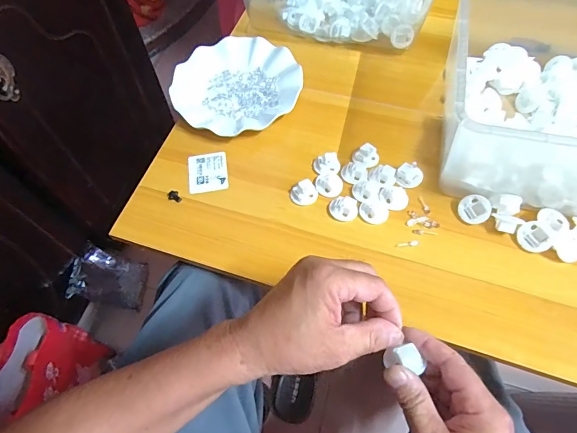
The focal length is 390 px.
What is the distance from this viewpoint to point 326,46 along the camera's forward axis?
2.008ft

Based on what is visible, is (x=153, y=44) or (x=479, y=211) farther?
(x=153, y=44)

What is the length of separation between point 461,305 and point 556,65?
376 millimetres

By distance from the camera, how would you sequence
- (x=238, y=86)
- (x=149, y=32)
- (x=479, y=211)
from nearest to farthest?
(x=479, y=211), (x=238, y=86), (x=149, y=32)

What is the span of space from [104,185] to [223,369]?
2.133ft

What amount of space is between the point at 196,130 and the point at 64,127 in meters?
0.297

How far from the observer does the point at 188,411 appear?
0.957 feet

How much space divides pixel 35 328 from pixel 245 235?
1.724ft

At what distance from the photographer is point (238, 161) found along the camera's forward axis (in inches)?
19.99

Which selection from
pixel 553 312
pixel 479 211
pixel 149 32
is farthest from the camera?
pixel 149 32

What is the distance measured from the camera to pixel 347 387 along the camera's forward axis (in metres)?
0.807

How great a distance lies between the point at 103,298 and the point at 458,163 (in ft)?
2.629

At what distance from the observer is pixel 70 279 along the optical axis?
2.523ft

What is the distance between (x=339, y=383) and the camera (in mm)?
810

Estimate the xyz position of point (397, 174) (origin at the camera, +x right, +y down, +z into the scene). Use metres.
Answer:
(0.133, -0.051, 0.482)

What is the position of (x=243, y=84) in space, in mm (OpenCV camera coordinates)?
(-66, -195, 569)

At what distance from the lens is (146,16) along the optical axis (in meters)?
1.277

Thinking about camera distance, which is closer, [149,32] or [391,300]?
[391,300]

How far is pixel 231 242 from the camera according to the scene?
0.453 metres

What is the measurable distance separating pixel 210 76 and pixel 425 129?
317mm

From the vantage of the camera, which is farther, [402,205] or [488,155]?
[402,205]

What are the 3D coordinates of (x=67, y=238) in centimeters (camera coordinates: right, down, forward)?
(-47.7, 4.8, 82.3)

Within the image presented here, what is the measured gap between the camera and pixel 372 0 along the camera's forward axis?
60.5 centimetres
